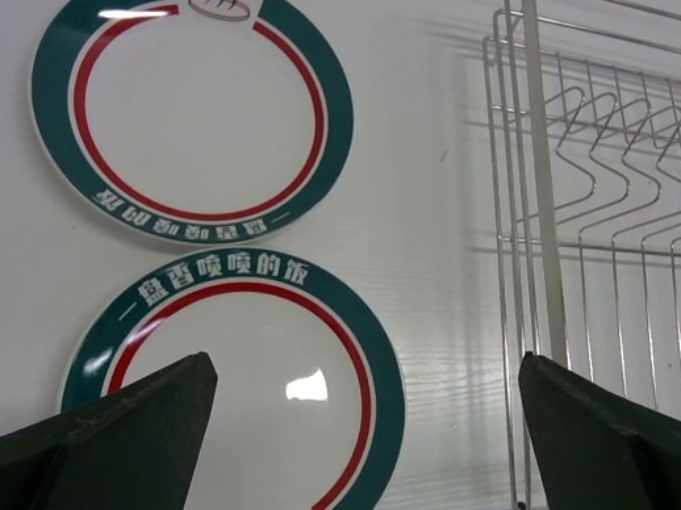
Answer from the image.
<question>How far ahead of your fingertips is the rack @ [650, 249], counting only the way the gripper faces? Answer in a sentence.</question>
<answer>Counting only the direction the gripper points, the rack @ [650, 249] is ahead of the jaw tips by 0.239m.</answer>
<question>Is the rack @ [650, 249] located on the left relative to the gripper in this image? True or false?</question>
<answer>False.</answer>
